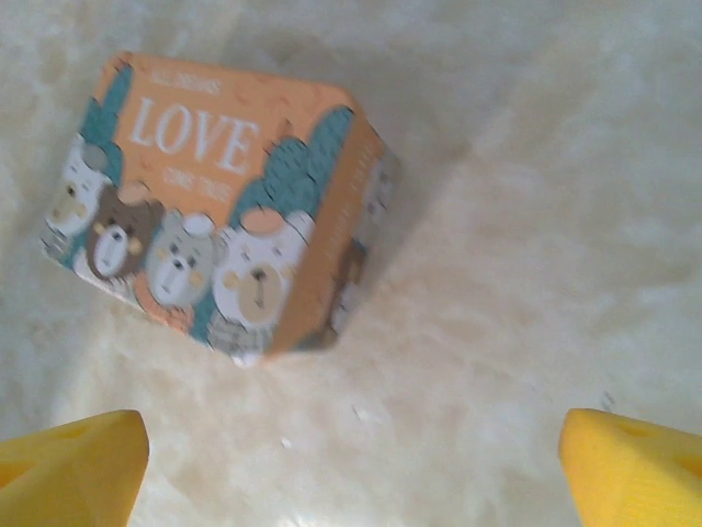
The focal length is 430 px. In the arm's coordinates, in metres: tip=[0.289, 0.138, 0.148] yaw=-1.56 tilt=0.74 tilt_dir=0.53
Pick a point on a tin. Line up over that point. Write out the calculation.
Tin: pixel (219, 199)
Spot straight below the gripper: (465, 382)
Error right in the picture ≈ -0.096 m
Error up in the picture ≈ 0.086 m
Picture right, in the arm's axes = (cos(yaw), sin(yaw)) = (cos(-1.56), sin(-1.56)) = (0.011, -1.000)
Picture up, in the arm's axes = (-sin(yaw), cos(yaw)) = (1.000, 0.011)
Move = error right × picture right + error up × picture up = -0.096 × (0.011, -1.000) + 0.086 × (1.000, 0.011) = (0.085, 0.097) m
Goal = tip + move = (0.289, 0.138) + (0.085, 0.097) = (0.374, 0.235) m
Length of the move = √(0.085² + 0.097²) = 0.129 m
Lined up already (within 0.02 m)? 0.129 ≥ 0.02, so no
